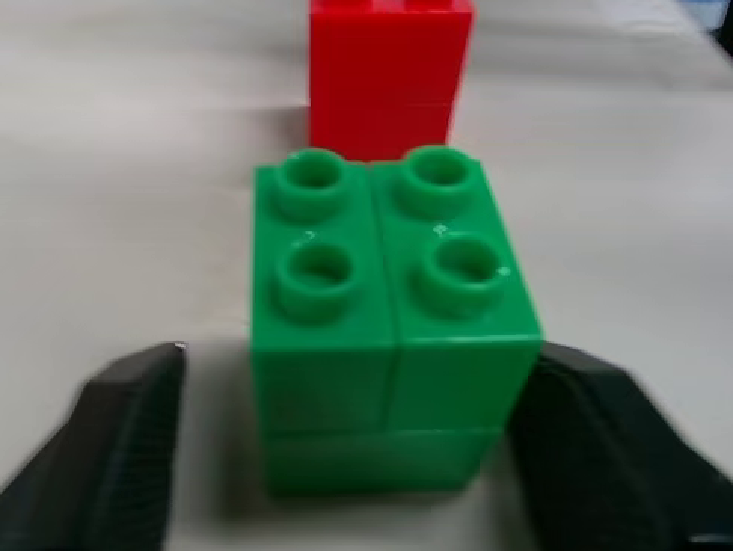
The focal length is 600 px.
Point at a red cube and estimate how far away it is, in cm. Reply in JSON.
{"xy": [388, 50], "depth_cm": 11.6}
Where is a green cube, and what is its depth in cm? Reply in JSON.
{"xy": [385, 314], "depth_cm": 6.8}
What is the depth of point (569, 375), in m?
0.083
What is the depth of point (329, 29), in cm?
11.3
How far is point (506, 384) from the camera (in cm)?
7.1
